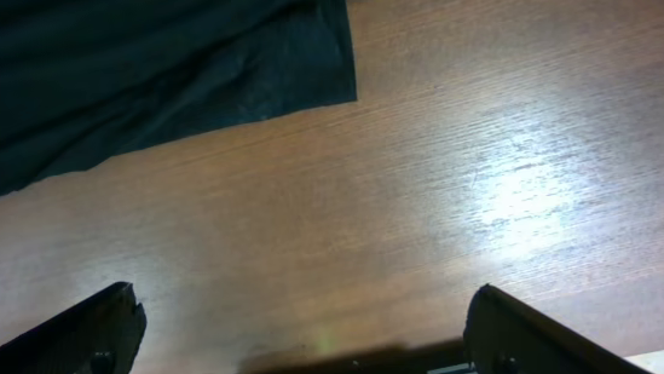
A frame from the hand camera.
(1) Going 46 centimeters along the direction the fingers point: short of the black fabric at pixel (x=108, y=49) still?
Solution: no
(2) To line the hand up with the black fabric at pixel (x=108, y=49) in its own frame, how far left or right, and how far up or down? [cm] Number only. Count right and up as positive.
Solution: [-13.8, 2.9]
